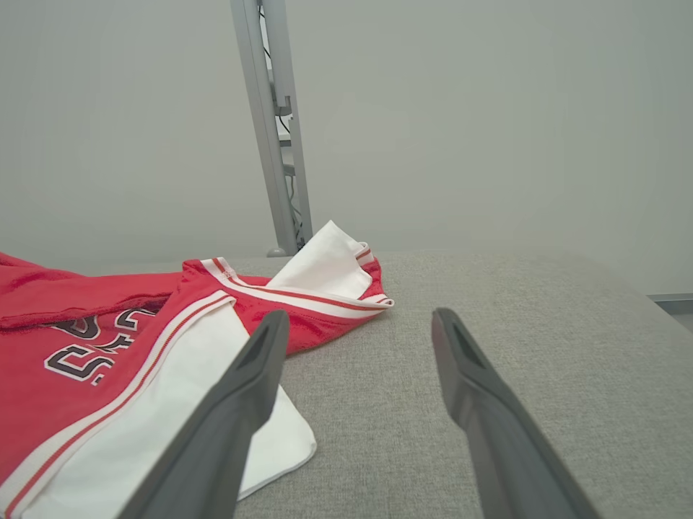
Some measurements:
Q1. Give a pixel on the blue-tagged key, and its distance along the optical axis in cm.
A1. blue-tagged key not found

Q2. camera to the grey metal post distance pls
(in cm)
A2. ~60.6 cm

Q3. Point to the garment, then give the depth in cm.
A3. (74, 360), 22.8 cm

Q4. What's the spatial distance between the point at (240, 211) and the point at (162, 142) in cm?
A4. ~16.2 cm

